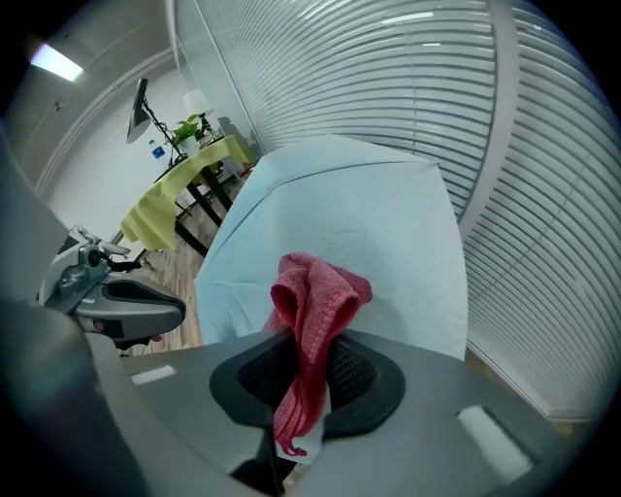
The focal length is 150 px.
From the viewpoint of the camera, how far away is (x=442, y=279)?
113 mm

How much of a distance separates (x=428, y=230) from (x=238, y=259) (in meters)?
0.251

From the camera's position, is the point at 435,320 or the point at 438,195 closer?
the point at 435,320

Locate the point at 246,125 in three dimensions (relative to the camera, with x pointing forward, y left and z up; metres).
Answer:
(0.809, 0.451, 0.878)

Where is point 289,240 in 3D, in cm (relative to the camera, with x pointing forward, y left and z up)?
(16.1, 2.3, 1.0)

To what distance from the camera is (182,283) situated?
118.8 cm

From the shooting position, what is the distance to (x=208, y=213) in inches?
50.06

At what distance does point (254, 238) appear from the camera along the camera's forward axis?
0.200m

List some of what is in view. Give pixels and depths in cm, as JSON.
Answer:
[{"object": "cloth", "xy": [316, 290], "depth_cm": 8.6}]

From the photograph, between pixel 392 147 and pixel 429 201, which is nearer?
pixel 429 201

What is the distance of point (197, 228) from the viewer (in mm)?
1891

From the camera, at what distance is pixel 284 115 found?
0.528 meters

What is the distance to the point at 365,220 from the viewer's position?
0.140 metres

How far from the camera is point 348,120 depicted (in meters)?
0.351

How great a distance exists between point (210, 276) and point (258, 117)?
0.976 m

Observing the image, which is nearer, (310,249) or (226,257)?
(310,249)

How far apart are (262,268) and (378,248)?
133mm

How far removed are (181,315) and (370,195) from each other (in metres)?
0.229
